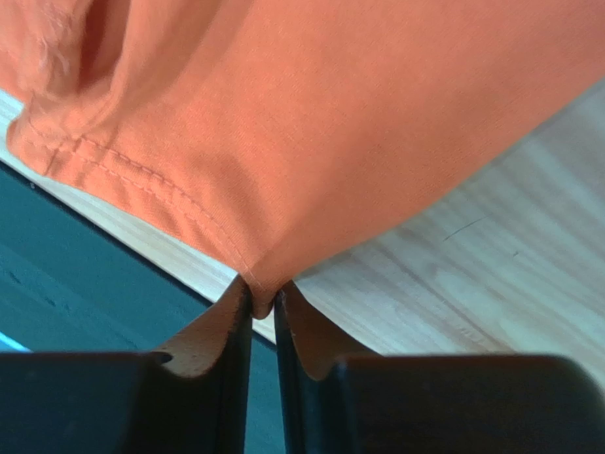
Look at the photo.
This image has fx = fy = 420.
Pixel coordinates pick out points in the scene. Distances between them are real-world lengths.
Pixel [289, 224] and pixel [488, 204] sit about 5.5 cm from each other.
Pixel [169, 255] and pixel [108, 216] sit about 2.7 cm from each other.
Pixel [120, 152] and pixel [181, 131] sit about 2.4 cm from each other.
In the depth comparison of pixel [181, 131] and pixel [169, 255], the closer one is pixel [181, 131].
